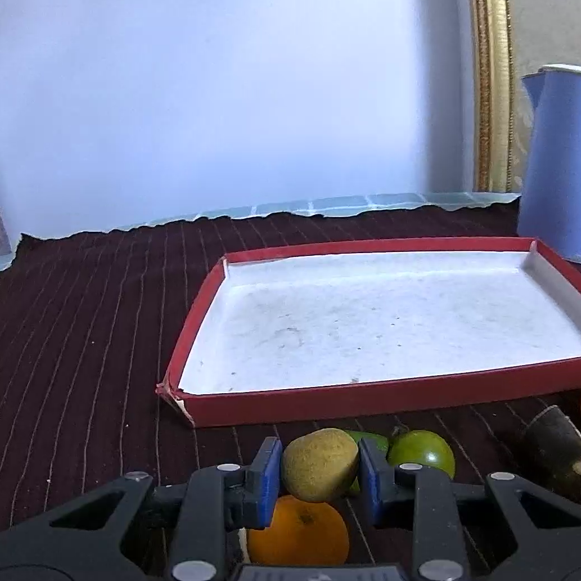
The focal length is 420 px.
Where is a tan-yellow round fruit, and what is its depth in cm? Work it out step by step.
Pixel: (318, 460)
Edge pixels: (319, 429), (319, 501)
Apparent size = 501 - 429 = 72 px
True size: about 2.4 cm
Depth = focal length * true size / apparent size = 420 * 2.4 / 72 = 14.0 cm
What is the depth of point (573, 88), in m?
0.331
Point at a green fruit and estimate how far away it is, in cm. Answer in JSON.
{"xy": [418, 445], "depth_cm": 19.3}
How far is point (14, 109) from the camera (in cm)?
72.7
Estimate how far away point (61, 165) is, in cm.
82.8
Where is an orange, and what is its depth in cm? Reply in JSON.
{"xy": [305, 534], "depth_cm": 15.8}
